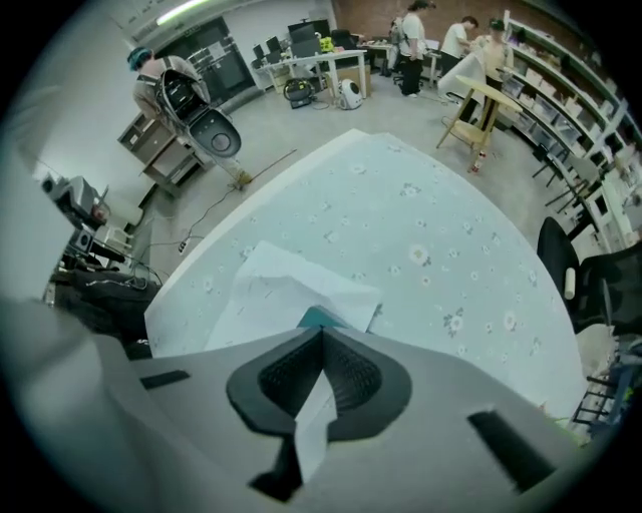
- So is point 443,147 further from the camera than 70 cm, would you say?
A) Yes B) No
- A
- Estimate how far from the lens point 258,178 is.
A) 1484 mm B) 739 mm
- A
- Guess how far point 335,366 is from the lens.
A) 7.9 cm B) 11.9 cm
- A
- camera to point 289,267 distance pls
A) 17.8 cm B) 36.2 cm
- A
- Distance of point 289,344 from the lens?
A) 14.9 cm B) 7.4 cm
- B
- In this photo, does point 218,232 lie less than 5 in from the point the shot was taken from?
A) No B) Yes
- A
